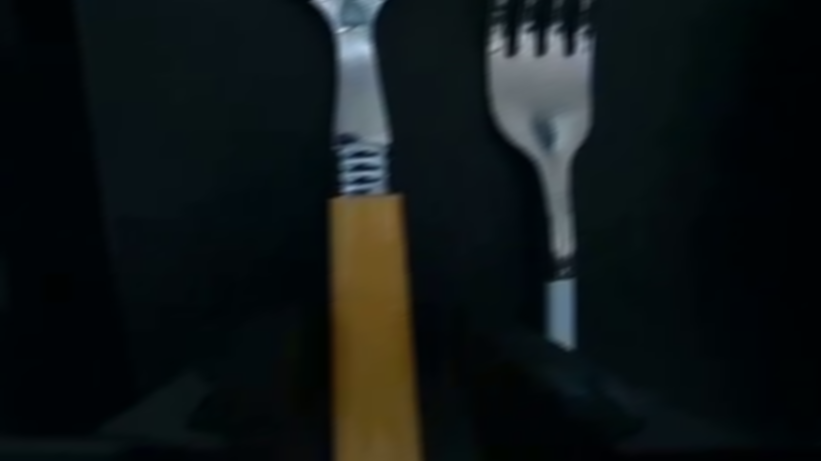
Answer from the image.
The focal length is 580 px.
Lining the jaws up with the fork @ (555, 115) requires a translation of 3 centimeters right and 4 centimeters up.
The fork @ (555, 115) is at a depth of 12 centimeters.
